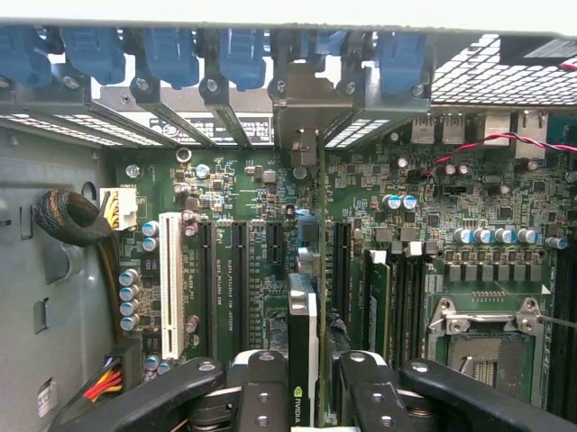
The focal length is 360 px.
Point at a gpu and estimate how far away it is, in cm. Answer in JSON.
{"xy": [304, 361], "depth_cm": 13.2}
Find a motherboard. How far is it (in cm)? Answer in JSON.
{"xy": [253, 261], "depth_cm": 21.9}
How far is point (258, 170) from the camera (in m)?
0.214
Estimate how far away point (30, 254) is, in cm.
15.0
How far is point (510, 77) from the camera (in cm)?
13.7
